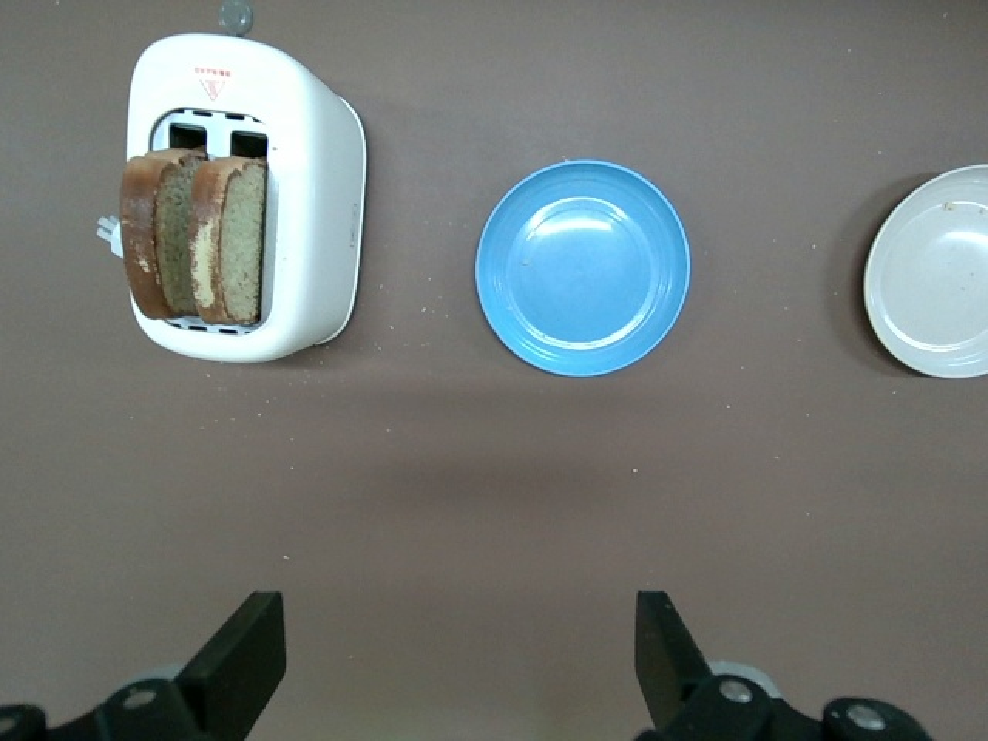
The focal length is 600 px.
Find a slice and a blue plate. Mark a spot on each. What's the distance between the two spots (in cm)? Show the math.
Slice: at (232, 184), depth ≈ 36.0 cm
Blue plate: at (584, 250), depth ≈ 56.9 cm
Difference in the image plane ≈ 24.2 cm
Depth difference = 56.9 - 36.0 = 20.9 cm
Total distance = √(difference in the image plane² + depth difference²) = √(24.2² + 20.9²) = 32.0 cm
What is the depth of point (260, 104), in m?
0.40
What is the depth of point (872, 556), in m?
0.64
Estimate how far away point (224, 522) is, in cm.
62.9
